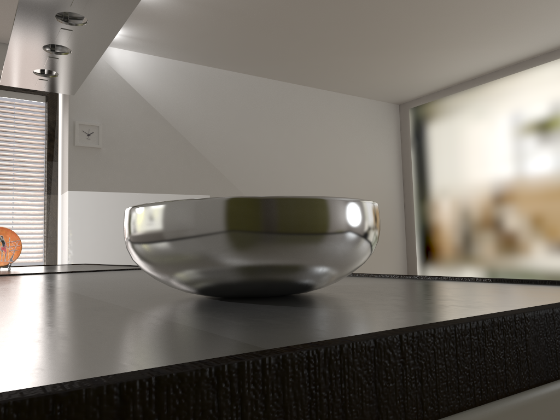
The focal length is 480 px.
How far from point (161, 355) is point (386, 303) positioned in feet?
0.87

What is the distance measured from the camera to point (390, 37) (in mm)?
3650

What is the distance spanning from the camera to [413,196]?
5168mm

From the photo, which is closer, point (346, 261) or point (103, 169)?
point (346, 261)

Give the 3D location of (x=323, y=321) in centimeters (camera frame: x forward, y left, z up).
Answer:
(36, -3, -8)

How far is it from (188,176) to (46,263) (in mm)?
1236

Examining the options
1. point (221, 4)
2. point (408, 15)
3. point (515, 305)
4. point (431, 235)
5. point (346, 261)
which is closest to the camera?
point (515, 305)

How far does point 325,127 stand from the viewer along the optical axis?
4.78 meters

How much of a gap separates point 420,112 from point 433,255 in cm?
150

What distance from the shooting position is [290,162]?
178 inches

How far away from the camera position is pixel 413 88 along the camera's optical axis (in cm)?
484

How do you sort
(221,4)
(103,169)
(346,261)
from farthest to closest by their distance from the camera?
(103,169) → (221,4) → (346,261)

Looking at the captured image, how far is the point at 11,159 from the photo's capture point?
3520 mm

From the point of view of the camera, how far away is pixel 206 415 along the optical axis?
0.21m

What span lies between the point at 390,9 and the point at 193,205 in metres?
3.16

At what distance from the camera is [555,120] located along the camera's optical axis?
3951 millimetres

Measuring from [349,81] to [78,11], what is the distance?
3.33m

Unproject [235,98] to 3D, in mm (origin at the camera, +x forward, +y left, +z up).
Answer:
(4243, 385, 978)

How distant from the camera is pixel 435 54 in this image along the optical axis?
3999 mm

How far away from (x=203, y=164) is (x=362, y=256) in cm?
359

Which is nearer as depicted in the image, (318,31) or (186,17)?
(186,17)

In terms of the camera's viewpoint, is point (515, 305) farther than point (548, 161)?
No

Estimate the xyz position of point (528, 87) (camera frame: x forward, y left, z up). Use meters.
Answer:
(4.15, -2.12, 1.05)
